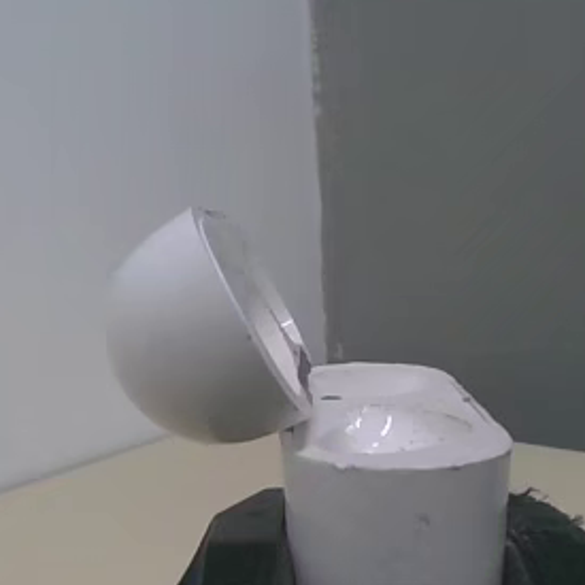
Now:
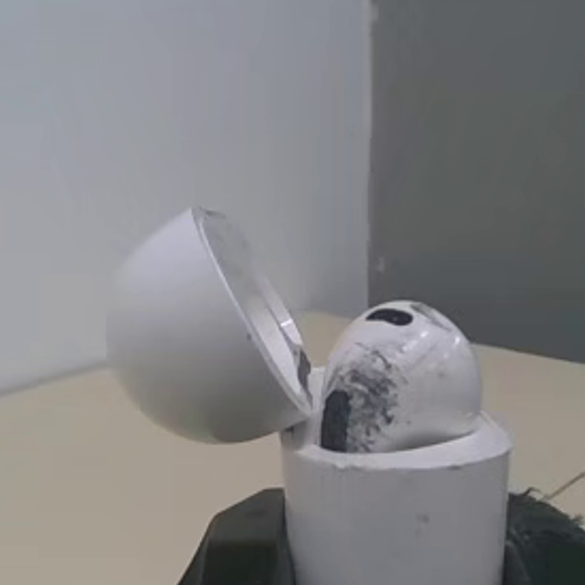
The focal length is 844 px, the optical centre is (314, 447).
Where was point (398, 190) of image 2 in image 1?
[353, 278]
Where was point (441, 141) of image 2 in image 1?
[392, 229]
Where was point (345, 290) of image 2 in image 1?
hidden
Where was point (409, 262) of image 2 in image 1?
[368, 349]
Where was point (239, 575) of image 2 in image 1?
on the gripper
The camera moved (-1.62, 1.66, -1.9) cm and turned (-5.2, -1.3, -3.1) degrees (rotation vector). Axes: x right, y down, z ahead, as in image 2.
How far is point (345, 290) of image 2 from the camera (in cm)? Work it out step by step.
Match in image 1: hidden, so can't triangulate
Depth by eye ≈ 85.6 cm
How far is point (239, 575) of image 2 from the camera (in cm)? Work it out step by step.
Match in image 1: it moves with the camera, so can't triangulate
Depth by eye ≈ 7.1 cm
